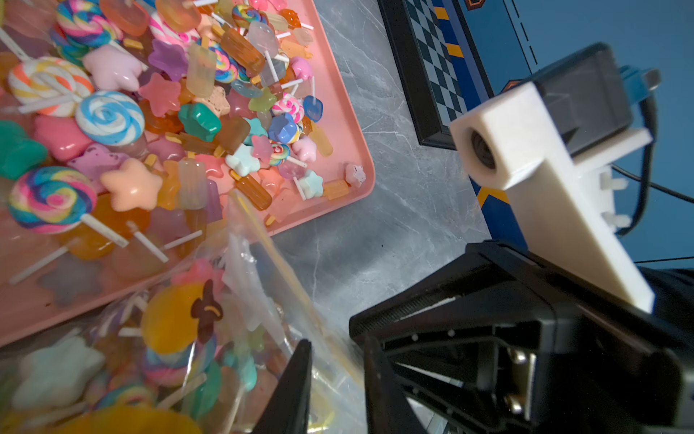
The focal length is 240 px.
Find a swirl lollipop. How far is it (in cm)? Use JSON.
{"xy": [109, 116], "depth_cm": 12.3}
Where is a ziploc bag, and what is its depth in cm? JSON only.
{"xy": [176, 362], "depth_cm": 9.6}
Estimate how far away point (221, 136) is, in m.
0.158
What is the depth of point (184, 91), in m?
0.146
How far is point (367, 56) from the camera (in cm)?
35.0
